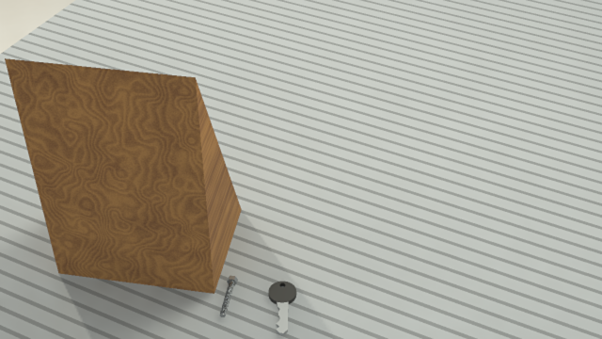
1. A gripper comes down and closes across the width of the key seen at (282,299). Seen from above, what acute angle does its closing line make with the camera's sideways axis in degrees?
About 9 degrees.
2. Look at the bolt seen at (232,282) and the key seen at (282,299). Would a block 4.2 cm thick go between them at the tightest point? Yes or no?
No.
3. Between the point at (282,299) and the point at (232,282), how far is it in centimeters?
About 3.7 cm.
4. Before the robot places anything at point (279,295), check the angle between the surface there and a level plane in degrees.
About 0 degrees.
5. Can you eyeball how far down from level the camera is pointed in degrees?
About 40 degrees.
